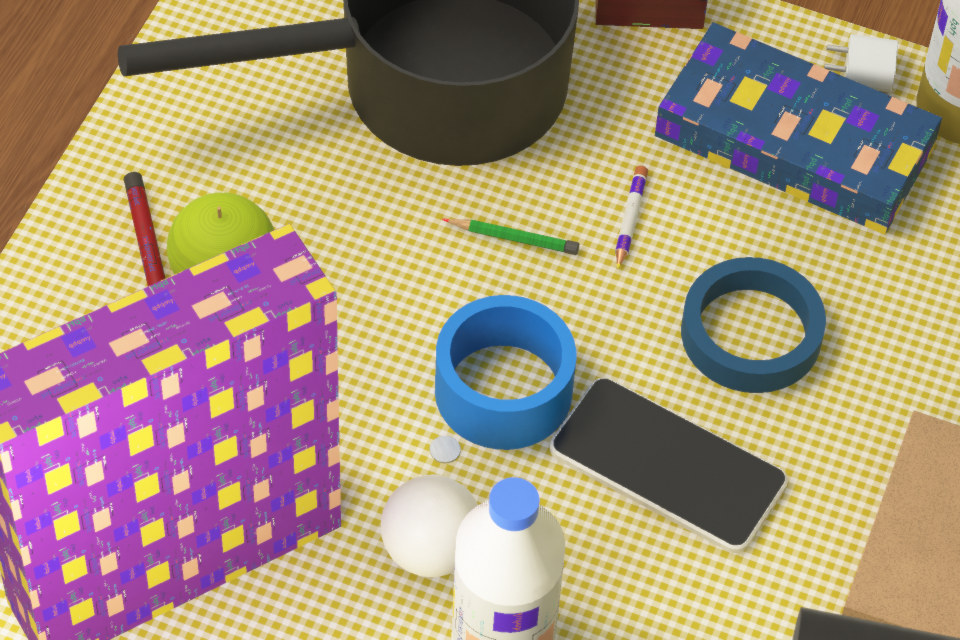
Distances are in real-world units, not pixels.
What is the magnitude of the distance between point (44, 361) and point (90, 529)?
0.447ft

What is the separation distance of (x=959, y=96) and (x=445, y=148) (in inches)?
14.72

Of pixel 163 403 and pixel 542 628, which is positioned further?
pixel 542 628

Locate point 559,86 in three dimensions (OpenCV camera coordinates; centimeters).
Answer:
(5.8, -16.9, 202.4)

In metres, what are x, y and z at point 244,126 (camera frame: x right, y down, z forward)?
(-0.173, -0.142, 2.048)

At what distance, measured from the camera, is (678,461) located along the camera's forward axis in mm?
1886

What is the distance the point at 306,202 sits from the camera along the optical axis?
2.010 meters

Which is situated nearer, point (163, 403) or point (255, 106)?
point (163, 403)

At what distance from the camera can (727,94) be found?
203.3 centimetres

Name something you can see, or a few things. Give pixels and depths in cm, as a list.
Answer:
- marker (144, 228): 197.6 cm

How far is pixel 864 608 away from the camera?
180.1cm

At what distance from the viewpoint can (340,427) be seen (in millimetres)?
1903

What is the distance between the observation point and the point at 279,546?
1832 mm

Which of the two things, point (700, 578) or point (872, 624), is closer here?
point (872, 624)

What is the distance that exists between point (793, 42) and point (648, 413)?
1.189 feet

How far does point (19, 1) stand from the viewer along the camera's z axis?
3.345 metres

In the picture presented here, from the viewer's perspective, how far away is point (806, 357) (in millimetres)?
1918

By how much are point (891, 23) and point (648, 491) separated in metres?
1.616
